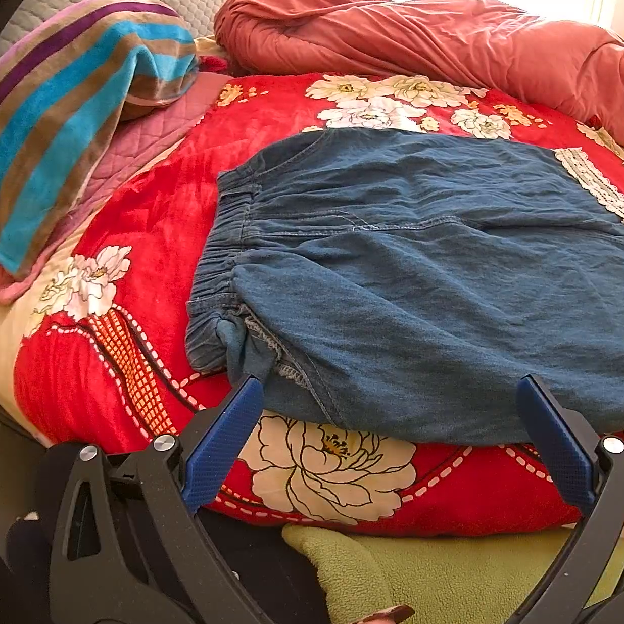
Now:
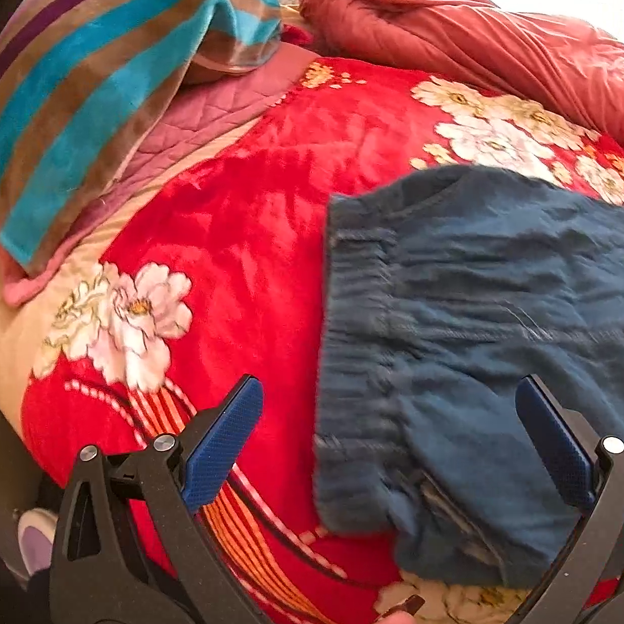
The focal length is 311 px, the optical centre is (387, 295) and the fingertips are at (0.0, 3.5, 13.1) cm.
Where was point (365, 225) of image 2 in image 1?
[238, 185]
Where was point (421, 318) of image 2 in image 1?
[265, 227]
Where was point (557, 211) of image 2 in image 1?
[403, 148]
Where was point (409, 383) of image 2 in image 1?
[246, 259]
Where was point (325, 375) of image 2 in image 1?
[200, 268]
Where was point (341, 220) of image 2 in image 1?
[223, 185]
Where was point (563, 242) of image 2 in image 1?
[403, 166]
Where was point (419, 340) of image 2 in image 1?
[261, 240]
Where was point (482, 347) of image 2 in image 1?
[313, 240]
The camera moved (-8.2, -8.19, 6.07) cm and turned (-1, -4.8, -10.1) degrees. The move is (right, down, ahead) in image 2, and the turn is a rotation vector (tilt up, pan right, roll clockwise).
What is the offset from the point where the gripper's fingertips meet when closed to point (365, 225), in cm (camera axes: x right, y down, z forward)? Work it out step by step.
In image 1: (238, 185)
Lens distortion: too large to triangulate
Depth by eye ≈ 20.4 cm
Right of the camera = (x - centre x) × depth / focal length = (365 - 387) × 20.4 / 311 = -1.4 cm
Down from the camera = (y - centre y) × depth / focal length = (225 - 295) × 20.4 / 311 = -4.6 cm
From the fingertips = (right, down, depth) - fingertips = (-1.4, -4.6, 20.4) - (0.0, 3.5, 13.1) = (-1.4, -8.1, 7.3) cm
Between the fingers? no
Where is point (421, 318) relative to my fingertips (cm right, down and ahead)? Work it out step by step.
In image 1: (265, 227)
Lens distortion: too large to triangulate
Depth by eye ≈ 16.9 cm
Right of the camera = (x - centre x) × depth / focal length = (421 - 387) × 16.9 / 311 = 1.8 cm
Down from the camera = (y - centre y) × depth / focal length = (318 - 295) × 16.9 / 311 = 1.2 cm
From the fingertips = (right, down, depth) - fingertips = (1.8, 1.2, 16.9) - (0.0, 3.5, 13.1) = (1.8, -2.3, 3.8) cm
Between the fingers? no
